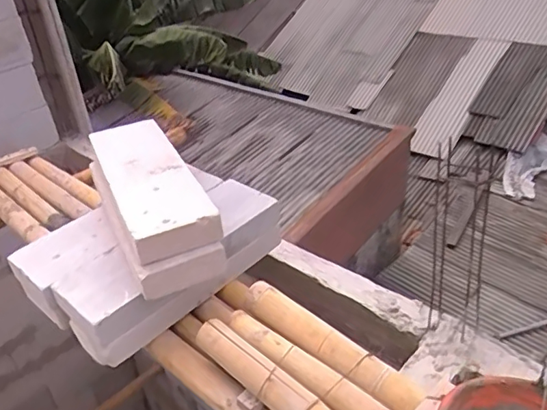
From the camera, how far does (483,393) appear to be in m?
0.858

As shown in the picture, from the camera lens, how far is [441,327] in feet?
4.302

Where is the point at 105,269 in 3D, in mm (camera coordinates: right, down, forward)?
(-399, 154, 1240)

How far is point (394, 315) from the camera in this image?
137.7cm

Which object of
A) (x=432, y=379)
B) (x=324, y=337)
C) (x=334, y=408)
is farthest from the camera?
(x=432, y=379)

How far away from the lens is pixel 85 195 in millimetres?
1791

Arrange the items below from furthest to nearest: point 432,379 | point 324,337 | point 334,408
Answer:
point 432,379 → point 324,337 → point 334,408

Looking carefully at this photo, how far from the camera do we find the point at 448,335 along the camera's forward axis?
1287 millimetres

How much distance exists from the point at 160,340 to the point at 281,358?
319 mm

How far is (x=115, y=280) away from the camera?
3.935ft

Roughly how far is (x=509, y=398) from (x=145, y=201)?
82.0cm

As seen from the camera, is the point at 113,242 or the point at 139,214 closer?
the point at 139,214

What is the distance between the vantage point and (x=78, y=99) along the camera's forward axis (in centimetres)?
239.9

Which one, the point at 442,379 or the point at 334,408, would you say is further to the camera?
the point at 442,379

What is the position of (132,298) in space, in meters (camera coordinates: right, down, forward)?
(-0.307, 0.206, 1.142)

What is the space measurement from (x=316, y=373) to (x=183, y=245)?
376 millimetres

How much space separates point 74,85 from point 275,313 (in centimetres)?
172.4

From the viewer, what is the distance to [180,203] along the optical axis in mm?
1177

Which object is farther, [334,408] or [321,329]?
[321,329]

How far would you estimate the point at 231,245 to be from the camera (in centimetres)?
136.9

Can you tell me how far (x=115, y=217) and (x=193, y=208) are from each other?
0.262 m

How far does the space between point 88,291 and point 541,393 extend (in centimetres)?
90.5

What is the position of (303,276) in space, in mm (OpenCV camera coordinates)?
(89, 211, 1558)
